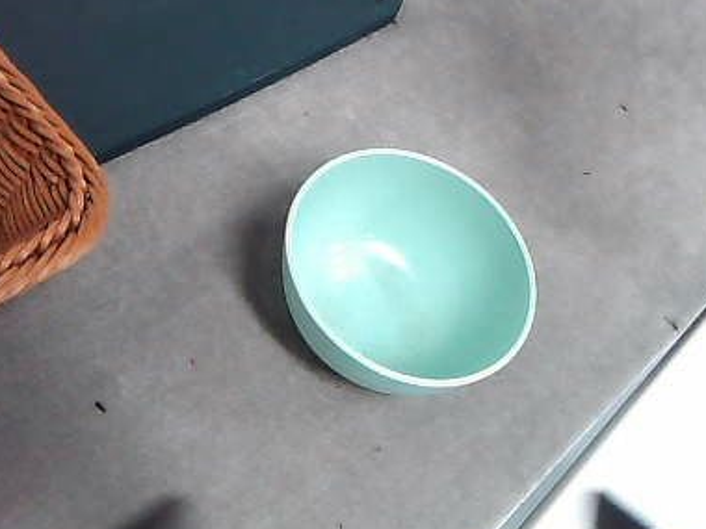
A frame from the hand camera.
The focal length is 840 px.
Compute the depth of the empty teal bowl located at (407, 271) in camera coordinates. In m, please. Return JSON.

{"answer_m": 0.434}

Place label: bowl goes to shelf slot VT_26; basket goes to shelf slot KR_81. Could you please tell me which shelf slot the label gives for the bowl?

Shelf slot VT_26

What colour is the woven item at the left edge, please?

Orange-brown

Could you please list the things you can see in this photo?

A bowl, part of a woven basket and part of a dark, flat-sided object are on a grey surface.

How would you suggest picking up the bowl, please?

Gently grip it by the rim.

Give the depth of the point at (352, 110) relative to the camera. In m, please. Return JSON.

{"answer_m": 0.480}

